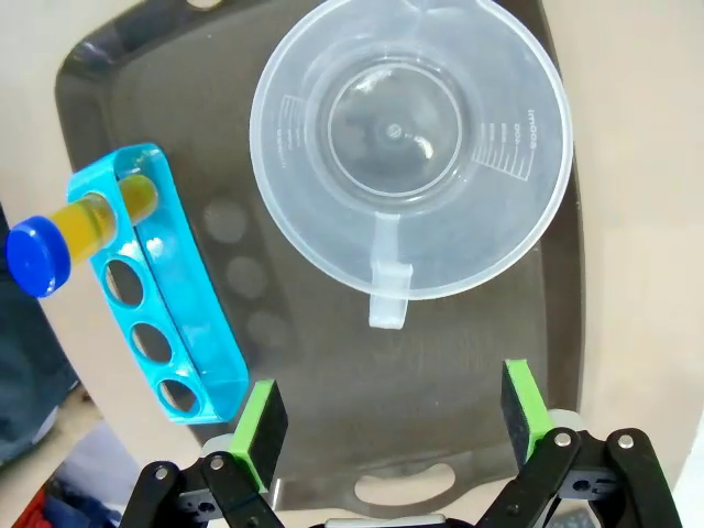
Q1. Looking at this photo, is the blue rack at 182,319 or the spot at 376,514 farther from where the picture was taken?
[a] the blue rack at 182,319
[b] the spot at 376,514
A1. [b] the spot at 376,514

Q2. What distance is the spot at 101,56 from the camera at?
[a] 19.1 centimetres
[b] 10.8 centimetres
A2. [a] 19.1 centimetres

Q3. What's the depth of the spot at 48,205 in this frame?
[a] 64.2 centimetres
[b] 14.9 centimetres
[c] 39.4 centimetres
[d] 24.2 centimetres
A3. [d] 24.2 centimetres

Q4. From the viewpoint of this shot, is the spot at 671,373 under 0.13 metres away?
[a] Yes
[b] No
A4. [b] No

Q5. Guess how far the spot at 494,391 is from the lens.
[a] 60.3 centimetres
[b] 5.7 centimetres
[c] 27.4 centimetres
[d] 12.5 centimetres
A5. [c] 27.4 centimetres

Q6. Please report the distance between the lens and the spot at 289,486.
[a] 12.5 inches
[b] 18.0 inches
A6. [a] 12.5 inches

